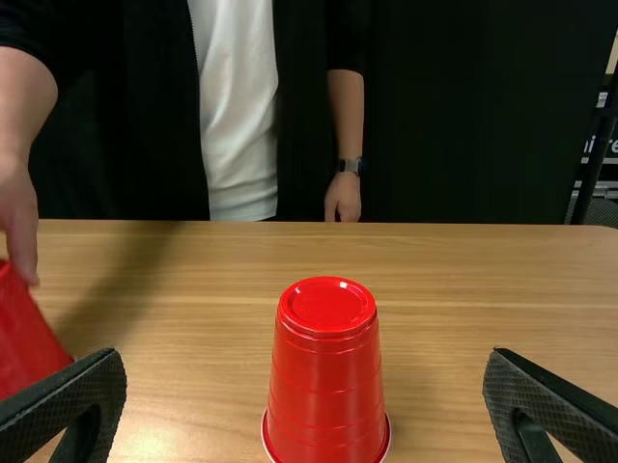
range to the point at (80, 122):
67.2 cm
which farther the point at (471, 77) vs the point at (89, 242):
The point at (471, 77)
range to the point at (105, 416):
8.6 cm
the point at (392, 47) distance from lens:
79.4 cm
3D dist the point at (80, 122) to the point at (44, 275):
31.7 cm
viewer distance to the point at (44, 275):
49.7 cm
